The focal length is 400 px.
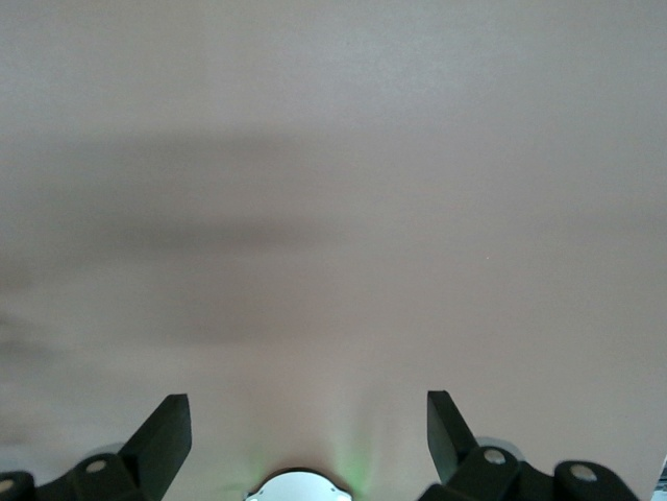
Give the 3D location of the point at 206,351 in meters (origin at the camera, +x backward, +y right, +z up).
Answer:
(-0.605, -0.194, -0.149)

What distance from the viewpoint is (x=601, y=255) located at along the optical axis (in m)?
0.574

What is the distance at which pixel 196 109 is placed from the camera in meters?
0.484

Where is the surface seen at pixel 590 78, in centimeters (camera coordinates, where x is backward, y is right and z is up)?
(-48.8, 31.1, 21.2)

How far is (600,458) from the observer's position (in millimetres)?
718

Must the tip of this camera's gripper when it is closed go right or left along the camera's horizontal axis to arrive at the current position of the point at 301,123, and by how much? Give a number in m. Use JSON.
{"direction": "left", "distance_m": 0.031}

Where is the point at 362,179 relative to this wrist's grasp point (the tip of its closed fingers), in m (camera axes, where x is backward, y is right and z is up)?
(-0.358, 0.044, 0.154)

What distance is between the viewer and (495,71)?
0.481m

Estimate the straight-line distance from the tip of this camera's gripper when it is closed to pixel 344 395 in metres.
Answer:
0.511

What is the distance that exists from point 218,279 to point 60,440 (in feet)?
1.332

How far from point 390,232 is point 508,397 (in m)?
0.355

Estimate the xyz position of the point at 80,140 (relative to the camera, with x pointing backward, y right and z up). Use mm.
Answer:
(-491, -314, 137)

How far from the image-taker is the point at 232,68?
0.469 m

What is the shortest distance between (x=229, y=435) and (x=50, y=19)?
62.1 cm

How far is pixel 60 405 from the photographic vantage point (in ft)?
2.067

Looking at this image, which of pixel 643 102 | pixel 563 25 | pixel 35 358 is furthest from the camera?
pixel 35 358

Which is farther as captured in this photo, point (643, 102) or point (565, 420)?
point (565, 420)

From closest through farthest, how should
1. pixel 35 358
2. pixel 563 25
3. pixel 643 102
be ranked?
pixel 563 25 < pixel 643 102 < pixel 35 358

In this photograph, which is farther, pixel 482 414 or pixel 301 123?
pixel 482 414

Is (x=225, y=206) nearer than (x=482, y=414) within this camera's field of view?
Yes

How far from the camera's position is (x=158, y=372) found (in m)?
0.615

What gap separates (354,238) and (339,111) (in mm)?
166

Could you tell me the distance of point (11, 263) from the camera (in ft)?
1.782

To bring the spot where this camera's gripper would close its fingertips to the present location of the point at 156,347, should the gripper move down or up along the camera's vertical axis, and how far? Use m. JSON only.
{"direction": "down", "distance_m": 0.082}

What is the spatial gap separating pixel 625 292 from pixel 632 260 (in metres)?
0.052

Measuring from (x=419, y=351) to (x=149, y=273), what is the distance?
41.1 cm

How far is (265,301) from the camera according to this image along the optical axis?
57.9 cm
